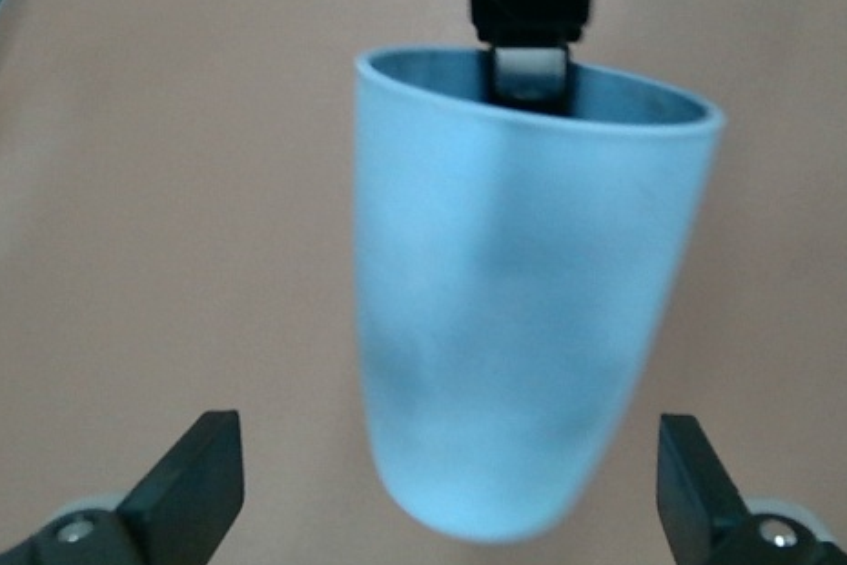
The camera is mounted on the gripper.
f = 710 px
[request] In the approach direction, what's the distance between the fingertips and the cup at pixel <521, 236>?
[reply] around 4.3 centimetres
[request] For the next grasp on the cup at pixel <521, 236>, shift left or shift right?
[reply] right
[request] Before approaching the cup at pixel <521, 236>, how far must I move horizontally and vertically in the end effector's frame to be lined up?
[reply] right by 1.8 centimetres, up by 4.5 centimetres
